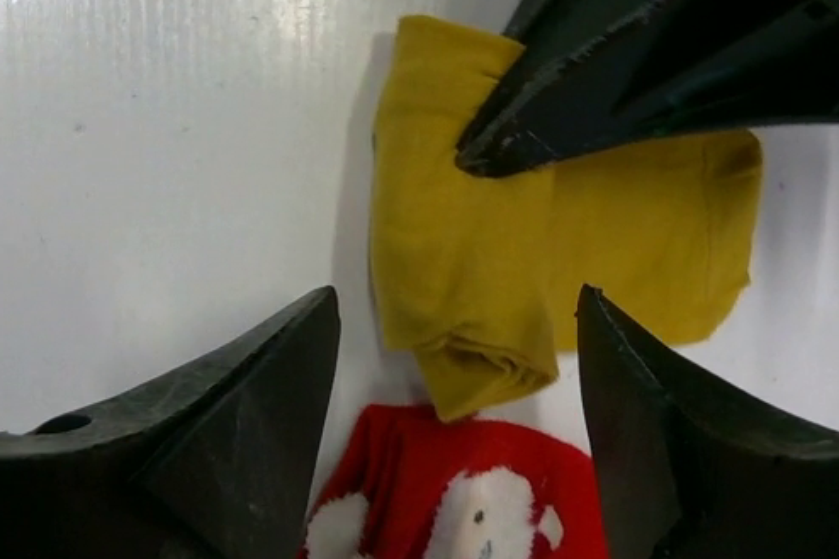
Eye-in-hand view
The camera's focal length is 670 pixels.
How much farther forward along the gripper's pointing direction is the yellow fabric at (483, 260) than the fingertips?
About 1.5 centimetres along the axis.
